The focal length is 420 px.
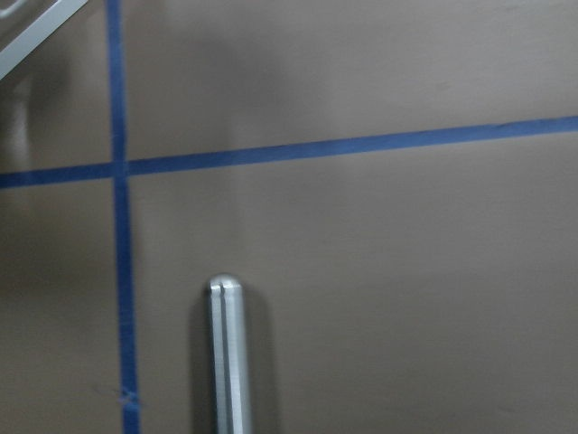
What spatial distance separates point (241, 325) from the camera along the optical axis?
225mm

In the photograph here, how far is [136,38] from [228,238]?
14.4 centimetres

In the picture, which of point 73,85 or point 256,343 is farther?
point 73,85

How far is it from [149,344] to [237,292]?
0.06m

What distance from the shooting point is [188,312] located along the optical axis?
0.24 metres

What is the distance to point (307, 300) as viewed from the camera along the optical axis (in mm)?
241

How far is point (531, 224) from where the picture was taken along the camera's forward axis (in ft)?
0.81

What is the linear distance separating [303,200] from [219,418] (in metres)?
0.13

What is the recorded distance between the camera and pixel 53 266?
24.8 cm

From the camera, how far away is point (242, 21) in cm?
27.1

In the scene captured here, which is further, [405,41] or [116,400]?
[405,41]

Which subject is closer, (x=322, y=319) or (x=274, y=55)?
(x=322, y=319)

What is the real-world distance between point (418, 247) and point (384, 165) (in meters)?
0.05

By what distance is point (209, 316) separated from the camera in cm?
23.3

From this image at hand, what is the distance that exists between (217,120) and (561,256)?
219 mm

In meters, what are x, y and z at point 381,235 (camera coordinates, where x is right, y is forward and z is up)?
(0.054, 0.246, -0.009)

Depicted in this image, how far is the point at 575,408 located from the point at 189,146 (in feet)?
0.87

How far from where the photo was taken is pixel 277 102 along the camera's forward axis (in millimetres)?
262

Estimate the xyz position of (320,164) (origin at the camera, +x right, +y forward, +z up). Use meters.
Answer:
(0.019, 0.254, 0.034)

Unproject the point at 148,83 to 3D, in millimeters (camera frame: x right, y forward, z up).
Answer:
(-89, 266, 86)

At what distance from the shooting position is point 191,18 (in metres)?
0.27
